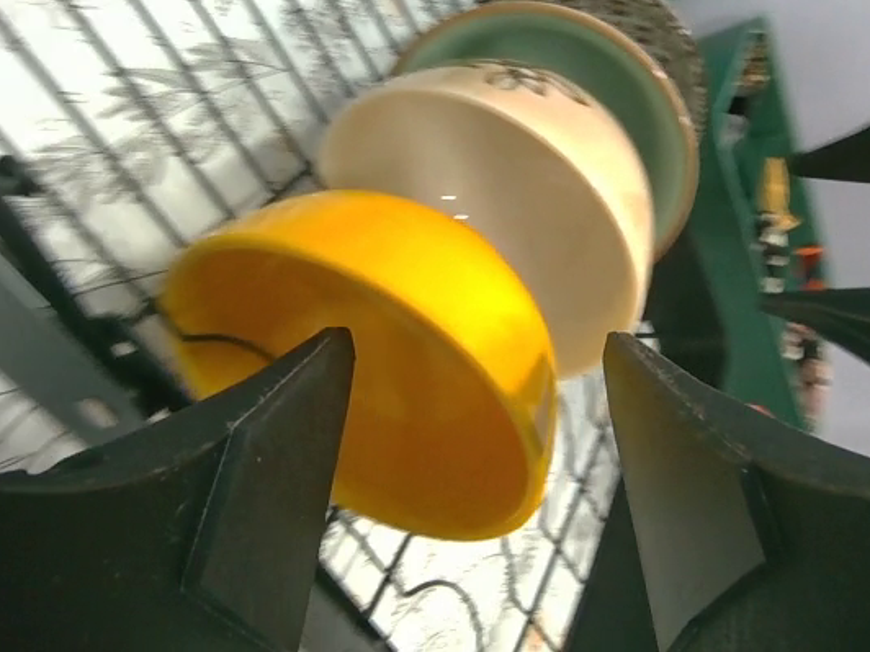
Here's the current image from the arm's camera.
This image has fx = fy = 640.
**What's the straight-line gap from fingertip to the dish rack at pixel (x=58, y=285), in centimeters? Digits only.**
11.1

